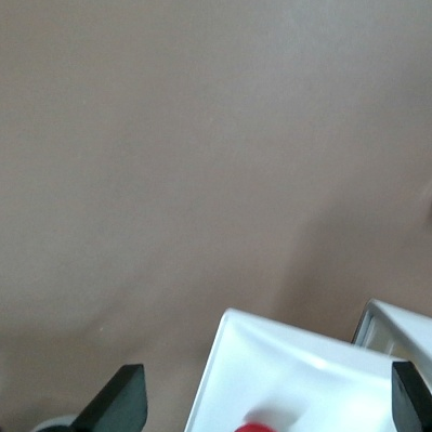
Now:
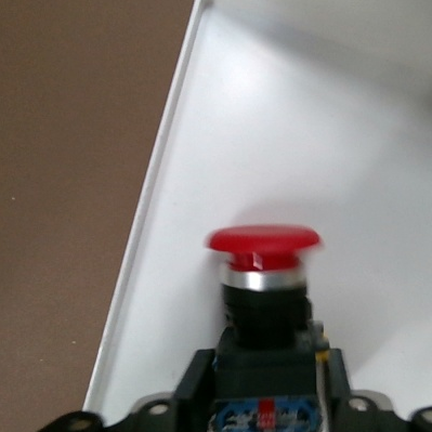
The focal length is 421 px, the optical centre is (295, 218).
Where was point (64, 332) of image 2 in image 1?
hidden
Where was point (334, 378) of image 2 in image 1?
on the gripper
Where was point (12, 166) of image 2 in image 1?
[100, 309]
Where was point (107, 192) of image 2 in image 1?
[159, 327]
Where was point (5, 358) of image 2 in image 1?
hidden
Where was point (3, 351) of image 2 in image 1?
hidden
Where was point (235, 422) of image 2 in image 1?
out of view
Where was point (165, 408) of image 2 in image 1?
on the gripper
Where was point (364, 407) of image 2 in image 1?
on the gripper
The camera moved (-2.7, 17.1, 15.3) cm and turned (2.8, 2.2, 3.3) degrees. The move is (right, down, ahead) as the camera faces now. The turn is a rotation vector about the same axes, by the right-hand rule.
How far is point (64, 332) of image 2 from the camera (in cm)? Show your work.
In image 1: hidden, so can't triangulate
Depth ≈ 30.0 cm
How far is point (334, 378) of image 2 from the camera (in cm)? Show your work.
In image 1: it moves with the camera, so can't triangulate
Depth ≈ 13.5 cm
